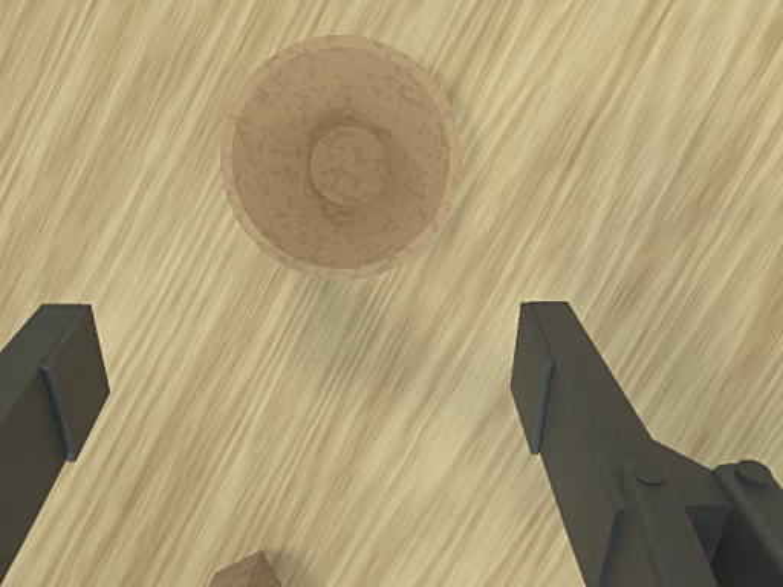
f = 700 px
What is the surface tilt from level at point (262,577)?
90 degrees

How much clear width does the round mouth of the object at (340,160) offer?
7.3 cm

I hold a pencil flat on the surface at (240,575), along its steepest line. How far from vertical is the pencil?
0 degrees

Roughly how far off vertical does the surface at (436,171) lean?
32 degrees

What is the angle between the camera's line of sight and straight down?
7 degrees

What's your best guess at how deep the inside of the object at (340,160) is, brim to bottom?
3.4 cm

